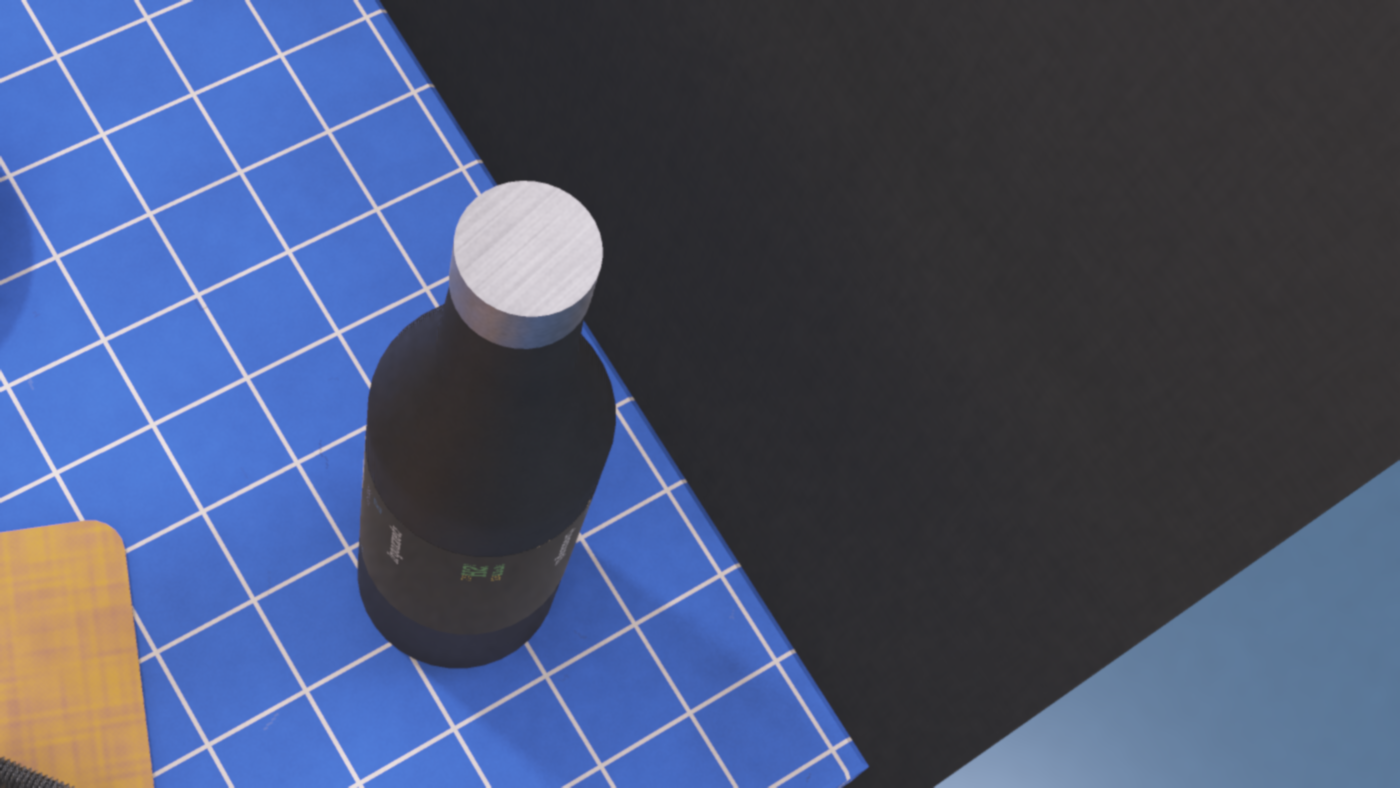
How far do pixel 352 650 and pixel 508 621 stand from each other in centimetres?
6.3

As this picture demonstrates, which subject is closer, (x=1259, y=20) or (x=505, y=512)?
(x=505, y=512)

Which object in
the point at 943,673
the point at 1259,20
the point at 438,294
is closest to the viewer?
the point at 1259,20

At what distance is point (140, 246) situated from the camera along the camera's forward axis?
0.66 m

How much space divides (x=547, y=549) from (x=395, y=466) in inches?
2.11

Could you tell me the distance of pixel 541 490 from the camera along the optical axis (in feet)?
1.63

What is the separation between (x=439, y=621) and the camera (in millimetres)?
582

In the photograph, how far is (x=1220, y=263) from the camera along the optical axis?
0.60m

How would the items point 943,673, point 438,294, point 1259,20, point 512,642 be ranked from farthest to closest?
point 943,673, point 438,294, point 512,642, point 1259,20

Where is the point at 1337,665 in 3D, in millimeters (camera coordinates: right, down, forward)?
(459, 196, 1530)

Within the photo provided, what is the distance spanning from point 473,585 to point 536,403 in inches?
3.68

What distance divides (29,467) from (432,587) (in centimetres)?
15.2

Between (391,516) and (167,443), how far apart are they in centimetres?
14.2

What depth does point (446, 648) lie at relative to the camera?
1.992 ft

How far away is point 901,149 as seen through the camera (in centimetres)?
73.4

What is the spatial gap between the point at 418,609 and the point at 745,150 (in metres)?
0.33

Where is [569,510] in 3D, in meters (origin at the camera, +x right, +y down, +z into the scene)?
(-0.031, 0.028, 0.512)

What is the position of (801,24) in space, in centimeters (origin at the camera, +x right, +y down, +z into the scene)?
(3.6, -13.1, 75.5)

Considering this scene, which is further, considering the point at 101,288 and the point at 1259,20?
the point at 101,288

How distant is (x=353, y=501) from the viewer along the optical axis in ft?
2.10

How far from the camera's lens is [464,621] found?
579mm

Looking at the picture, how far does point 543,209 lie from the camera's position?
43.1 centimetres
